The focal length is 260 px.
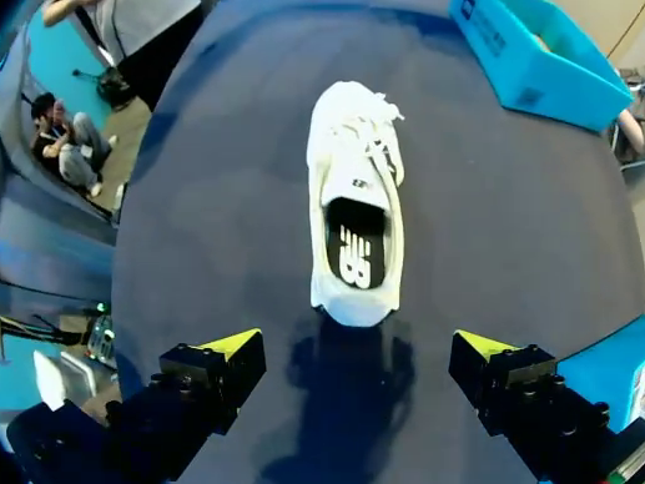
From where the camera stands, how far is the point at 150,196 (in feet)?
1.133

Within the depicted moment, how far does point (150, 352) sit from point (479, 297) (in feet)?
1.425

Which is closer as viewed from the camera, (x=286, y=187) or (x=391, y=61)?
(x=286, y=187)

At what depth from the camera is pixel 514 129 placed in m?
0.308

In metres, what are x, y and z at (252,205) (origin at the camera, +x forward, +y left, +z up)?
(0.318, 0.088, 0.045)

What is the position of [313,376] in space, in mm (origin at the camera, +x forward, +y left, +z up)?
(261, 13, -146)

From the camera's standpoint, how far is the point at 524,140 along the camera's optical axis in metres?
0.301

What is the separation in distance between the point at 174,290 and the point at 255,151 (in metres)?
0.214

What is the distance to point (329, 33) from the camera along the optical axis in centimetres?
39.9

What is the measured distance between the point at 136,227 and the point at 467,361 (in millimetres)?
434

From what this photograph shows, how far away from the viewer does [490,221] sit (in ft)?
0.915

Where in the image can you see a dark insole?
(357, 256)

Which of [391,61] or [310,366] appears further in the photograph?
[391,61]

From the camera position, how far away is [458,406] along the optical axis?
0.230 m

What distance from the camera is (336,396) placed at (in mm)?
253

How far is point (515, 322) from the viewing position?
9.63 inches

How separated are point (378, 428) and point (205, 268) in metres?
0.278
